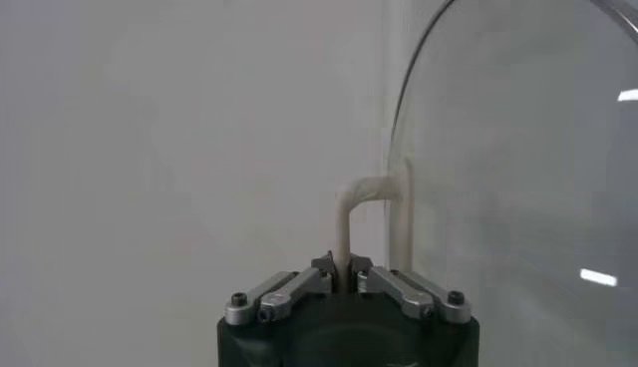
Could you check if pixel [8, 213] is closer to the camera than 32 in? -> yep
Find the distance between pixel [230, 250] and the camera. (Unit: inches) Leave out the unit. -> 20
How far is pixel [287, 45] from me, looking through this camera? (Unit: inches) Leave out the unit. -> 19
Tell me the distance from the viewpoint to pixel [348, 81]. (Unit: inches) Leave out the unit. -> 18
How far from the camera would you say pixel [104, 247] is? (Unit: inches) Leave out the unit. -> 20
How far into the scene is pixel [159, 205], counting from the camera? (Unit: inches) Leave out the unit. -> 20
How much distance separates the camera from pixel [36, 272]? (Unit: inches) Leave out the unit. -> 21
